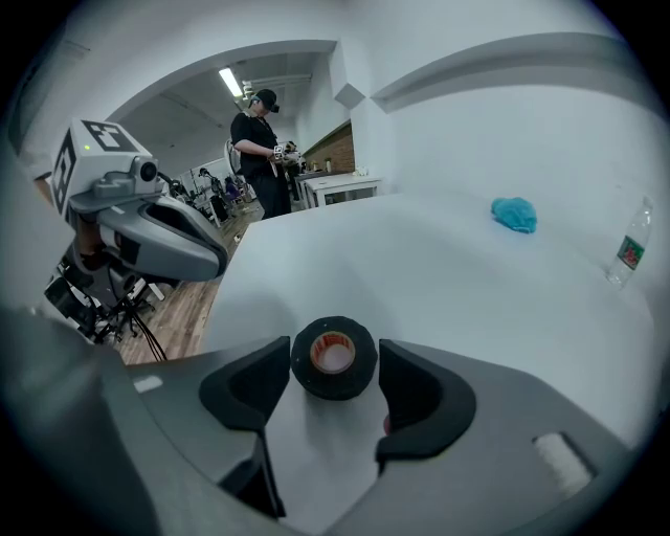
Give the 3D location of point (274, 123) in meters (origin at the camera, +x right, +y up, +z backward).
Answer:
(-2.022, 4.702, -4.049)

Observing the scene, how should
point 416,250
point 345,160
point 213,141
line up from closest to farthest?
point 416,250 → point 345,160 → point 213,141

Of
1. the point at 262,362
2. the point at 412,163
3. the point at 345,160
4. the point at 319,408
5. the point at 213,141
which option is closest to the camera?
the point at 262,362

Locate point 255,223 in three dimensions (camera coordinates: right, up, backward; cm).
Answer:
(-29.0, 14.8, -53.4)

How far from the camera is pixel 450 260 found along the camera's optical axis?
8.96 inches

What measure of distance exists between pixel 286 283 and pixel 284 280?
0.010 meters

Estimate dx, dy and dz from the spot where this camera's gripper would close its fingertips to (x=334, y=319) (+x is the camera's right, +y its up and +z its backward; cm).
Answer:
(0.6, 0.0, -3.9)

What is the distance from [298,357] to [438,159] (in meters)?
1.219

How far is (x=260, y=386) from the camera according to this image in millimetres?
60

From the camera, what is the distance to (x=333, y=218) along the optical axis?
0.452m

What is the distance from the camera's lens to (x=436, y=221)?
361mm

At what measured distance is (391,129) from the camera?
1082 millimetres

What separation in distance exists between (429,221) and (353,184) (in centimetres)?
92.9

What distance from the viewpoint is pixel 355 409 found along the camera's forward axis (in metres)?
0.096

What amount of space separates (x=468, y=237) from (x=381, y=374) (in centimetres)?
34.8

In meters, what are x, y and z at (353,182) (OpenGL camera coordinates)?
(0.135, 0.622, -1.129)

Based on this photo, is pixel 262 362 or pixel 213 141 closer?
pixel 262 362

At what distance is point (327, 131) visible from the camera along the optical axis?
88.56 inches

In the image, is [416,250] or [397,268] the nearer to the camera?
[397,268]

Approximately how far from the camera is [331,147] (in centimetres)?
256.6

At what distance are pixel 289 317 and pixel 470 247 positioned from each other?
334 millimetres

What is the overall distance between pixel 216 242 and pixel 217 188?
17.805 ft

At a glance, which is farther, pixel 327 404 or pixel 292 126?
pixel 292 126

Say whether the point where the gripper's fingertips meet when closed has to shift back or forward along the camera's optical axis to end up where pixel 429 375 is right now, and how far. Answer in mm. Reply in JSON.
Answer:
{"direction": "back", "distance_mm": 58}

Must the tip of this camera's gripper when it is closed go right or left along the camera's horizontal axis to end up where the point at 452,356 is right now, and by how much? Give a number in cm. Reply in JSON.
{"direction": "right", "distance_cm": 5.9}

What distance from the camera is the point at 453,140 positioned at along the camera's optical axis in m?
0.641

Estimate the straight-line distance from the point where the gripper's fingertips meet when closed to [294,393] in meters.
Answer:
0.063
